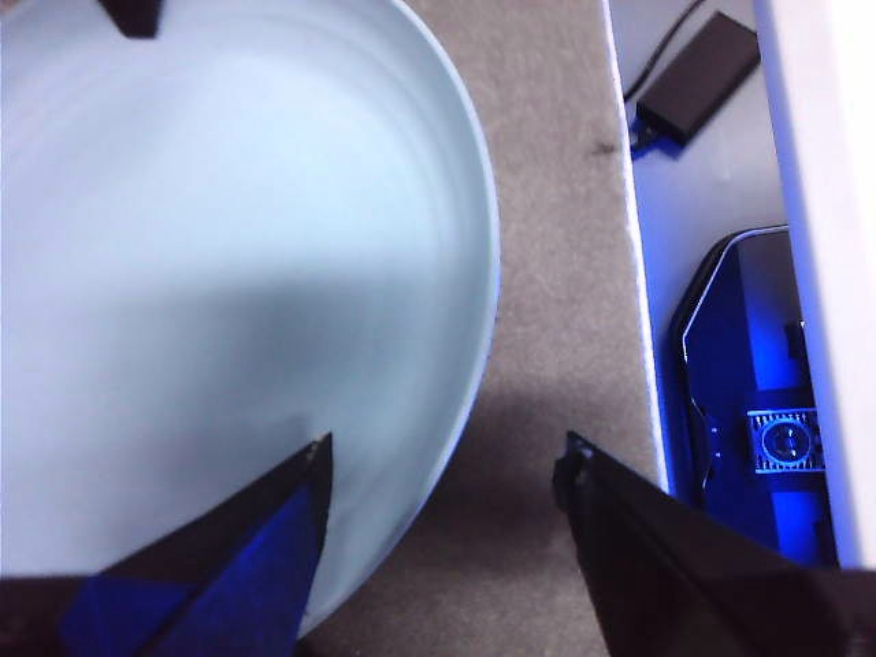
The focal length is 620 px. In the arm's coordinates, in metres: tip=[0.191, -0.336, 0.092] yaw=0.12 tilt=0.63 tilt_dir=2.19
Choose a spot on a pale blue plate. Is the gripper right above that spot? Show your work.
Pale blue plate: pixel (234, 274)
Going straight down, the gripper lands at: (458, 454)
Offset right in the picture ≈ -0.080 m
Offset up in the picture ≈ 0.055 m
Picture right, in the arm's axes = (cos(yaw), sin(yaw)) = (cos(0.12), sin(0.12)) = (0.993, 0.120)
Picture up, in the arm's axes = (-sin(yaw), cos(yaw)) = (-0.120, 0.993)
Move = offset right × picture right + offset up × picture up = -0.080 × (0.993, 0.120) + 0.055 × (-0.120, 0.993) = (-0.086, 0.045) m
New position = tip + move = (0.191, -0.336) + (-0.086, 0.045) = (0.105, -0.291) m
Distance to move = √((-0.086)² + 0.045²) = 0.097 m
Lined up (within 0.02 m)? 0.097 ≥ 0.02, so no
